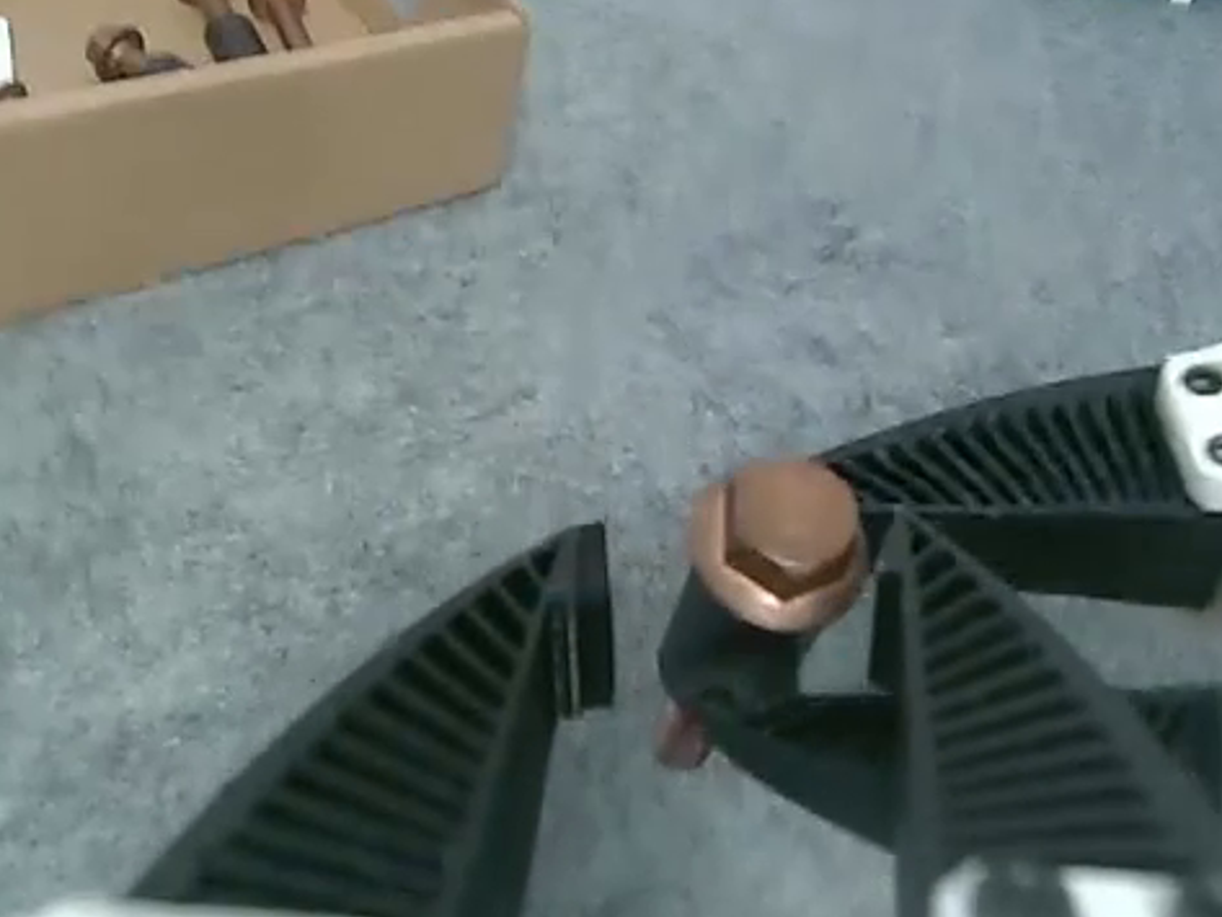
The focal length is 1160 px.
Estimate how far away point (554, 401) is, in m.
0.350
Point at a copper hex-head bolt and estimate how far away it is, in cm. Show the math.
Position in the image: (776, 538)
Opposite edges: (760, 464), (795, 631)
Apparent size = sqrt((795 - 760)^2 + (631 - 464)^2) = 171 px
Actual size ≈ 2.0 cm
Distance from the camera = focal length * actual size / apparent size = 1160 * 2.0 / 171 = 13.6 cm
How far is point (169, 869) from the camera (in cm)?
7.4
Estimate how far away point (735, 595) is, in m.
0.135
